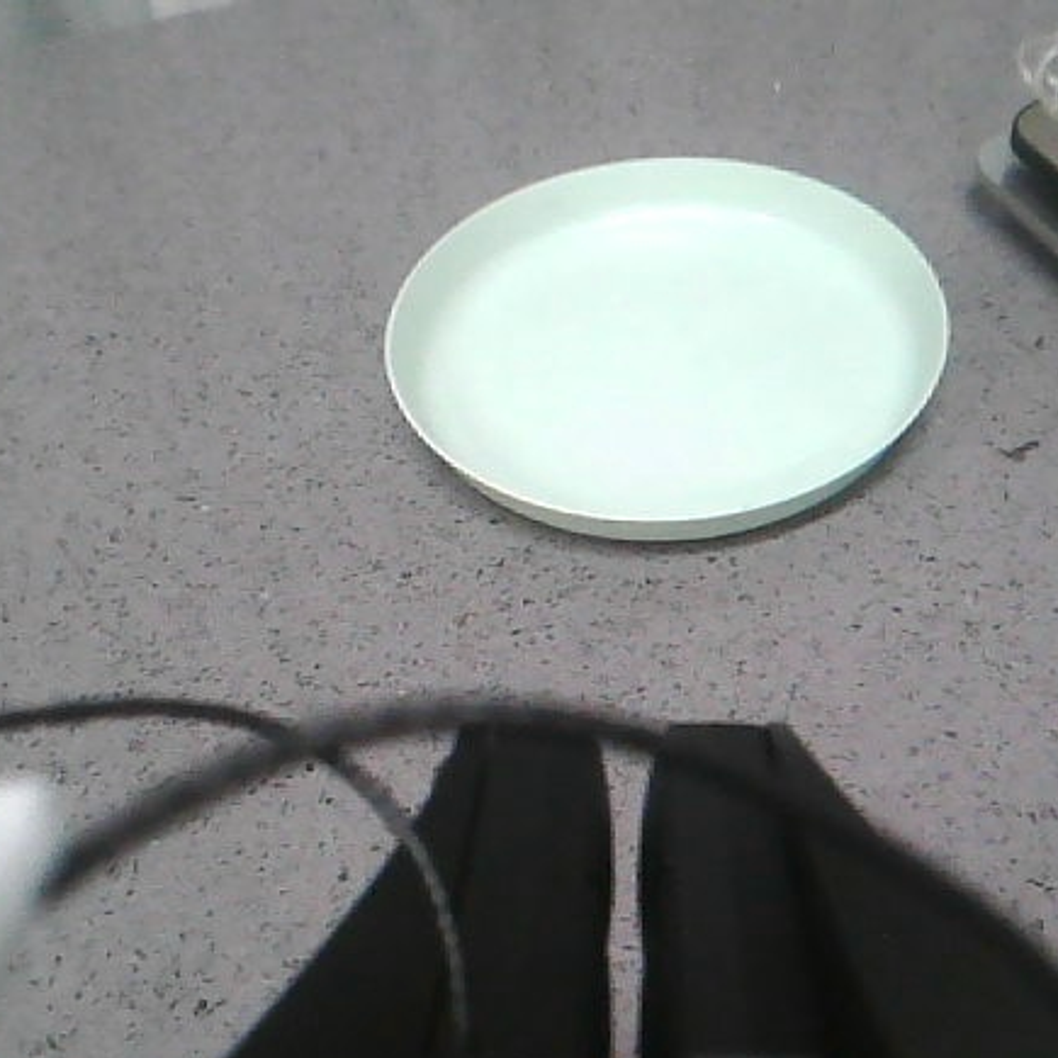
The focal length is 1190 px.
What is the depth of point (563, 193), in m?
0.454
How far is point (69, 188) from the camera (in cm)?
51.0
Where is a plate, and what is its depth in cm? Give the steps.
Pixel: (655, 346)
Endpoints: (385, 349), (944, 349)
Size in the image = 944 - 385 = 559 px
Real size: about 18.1 cm
Distance from the camera = focal length * real size / size in the image = 1190 * 18.1 / 559 = 38.5 cm
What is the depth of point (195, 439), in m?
0.400
